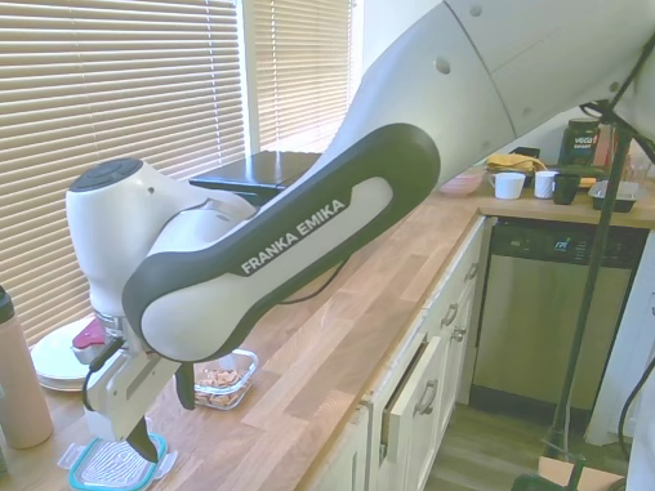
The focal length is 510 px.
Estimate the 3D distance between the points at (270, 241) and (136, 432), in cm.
32.7
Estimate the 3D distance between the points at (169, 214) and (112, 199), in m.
0.050
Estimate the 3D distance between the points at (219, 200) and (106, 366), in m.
0.196
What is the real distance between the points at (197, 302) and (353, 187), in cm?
13.3
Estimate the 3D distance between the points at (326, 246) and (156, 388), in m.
0.301
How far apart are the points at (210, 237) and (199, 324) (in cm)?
7.6
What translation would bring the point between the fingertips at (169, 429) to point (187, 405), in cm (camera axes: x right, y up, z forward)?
2.0, 2.7, 2.3
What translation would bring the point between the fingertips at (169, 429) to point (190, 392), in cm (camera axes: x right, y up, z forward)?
2.5, 4.7, 0.8
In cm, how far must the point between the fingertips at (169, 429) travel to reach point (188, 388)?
5.8
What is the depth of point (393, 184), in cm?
32.3
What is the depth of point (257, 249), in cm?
34.6
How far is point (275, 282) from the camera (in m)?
0.361
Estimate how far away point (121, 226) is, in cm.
43.5
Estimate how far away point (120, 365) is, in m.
0.504
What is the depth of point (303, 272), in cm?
35.6
